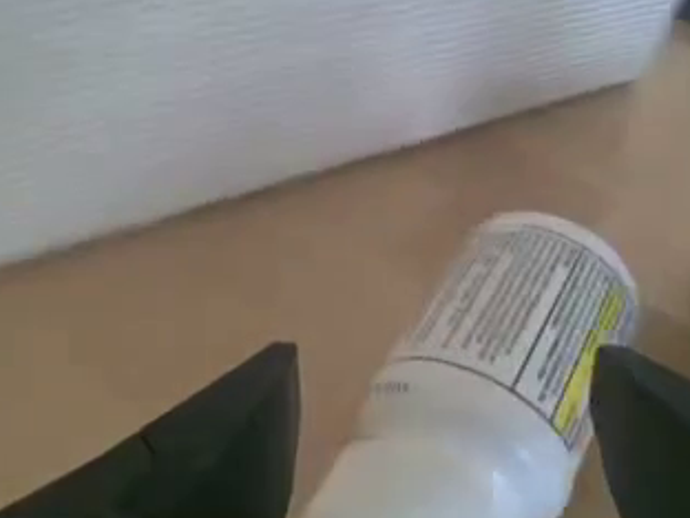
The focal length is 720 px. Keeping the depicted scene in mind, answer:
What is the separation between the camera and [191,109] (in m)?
0.220

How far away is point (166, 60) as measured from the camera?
204mm

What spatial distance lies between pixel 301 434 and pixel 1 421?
8.0 centimetres

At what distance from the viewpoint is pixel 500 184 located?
279 mm

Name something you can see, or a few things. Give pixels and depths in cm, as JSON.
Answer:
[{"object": "white pill bottle", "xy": [487, 401], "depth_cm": 13.6}]

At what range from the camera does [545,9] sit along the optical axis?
26.7 centimetres

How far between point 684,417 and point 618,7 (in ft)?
0.835

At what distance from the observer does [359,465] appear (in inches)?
5.32

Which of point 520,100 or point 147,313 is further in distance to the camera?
point 520,100

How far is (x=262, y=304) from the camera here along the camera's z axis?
0.229 metres

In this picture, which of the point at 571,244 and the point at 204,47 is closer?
the point at 571,244

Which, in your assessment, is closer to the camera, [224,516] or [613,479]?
[224,516]

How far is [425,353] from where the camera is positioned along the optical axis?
147 mm

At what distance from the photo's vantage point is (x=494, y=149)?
0.979 ft

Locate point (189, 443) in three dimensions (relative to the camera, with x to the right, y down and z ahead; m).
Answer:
(-0.016, 0.019, 0.073)

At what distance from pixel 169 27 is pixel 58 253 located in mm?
90

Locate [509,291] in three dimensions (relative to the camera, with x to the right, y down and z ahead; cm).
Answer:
(3.7, 0.7, 15.7)

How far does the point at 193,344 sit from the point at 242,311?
0.063 feet
